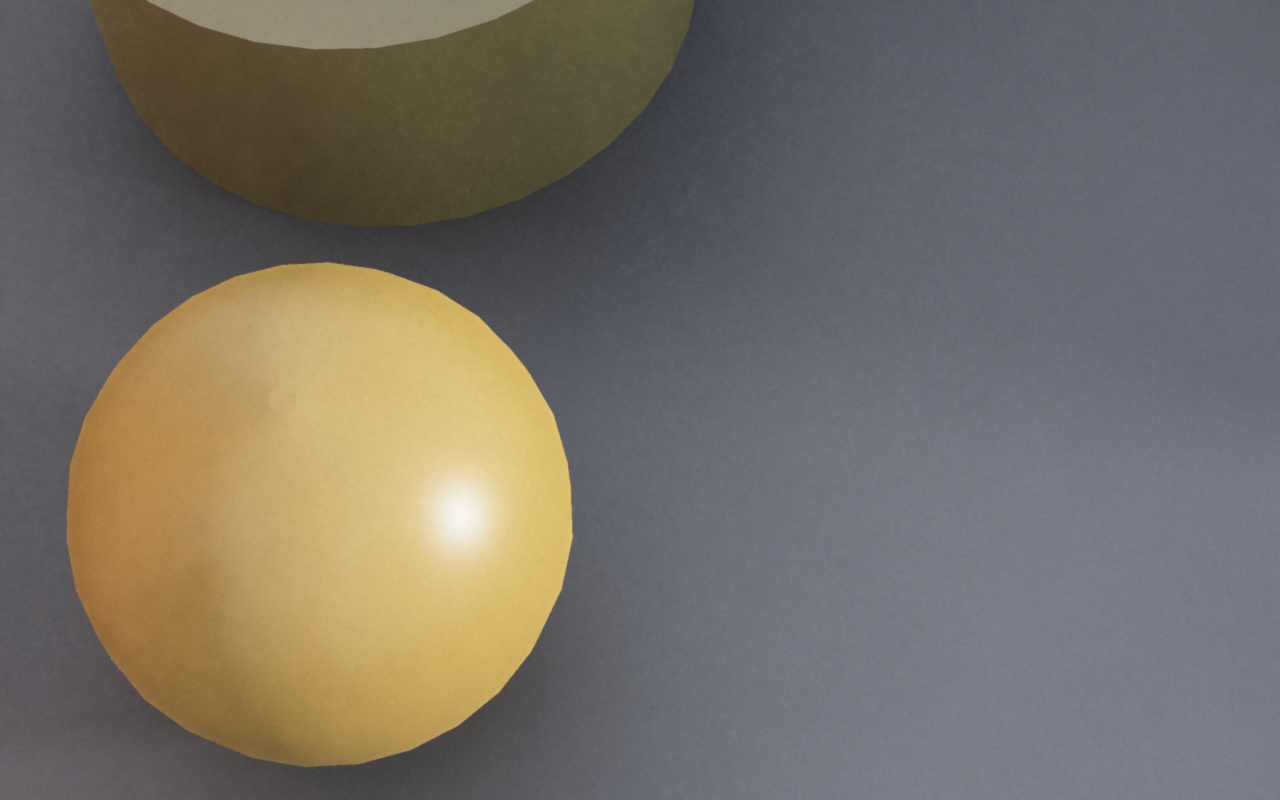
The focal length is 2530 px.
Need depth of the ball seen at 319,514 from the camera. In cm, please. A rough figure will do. It's about 30 cm away.
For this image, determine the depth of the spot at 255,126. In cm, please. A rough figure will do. Looks like 38 cm.
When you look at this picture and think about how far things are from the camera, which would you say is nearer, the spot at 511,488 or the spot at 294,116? The closer one is the spot at 511,488.
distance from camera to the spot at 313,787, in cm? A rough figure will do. 36 cm or so.
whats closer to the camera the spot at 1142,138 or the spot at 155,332 Closer: the spot at 155,332
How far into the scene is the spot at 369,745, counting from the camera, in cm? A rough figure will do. 32 cm.
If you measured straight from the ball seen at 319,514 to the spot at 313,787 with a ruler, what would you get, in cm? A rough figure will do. I'd say 7 cm.
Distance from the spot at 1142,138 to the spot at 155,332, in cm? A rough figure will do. Close to 16 cm.
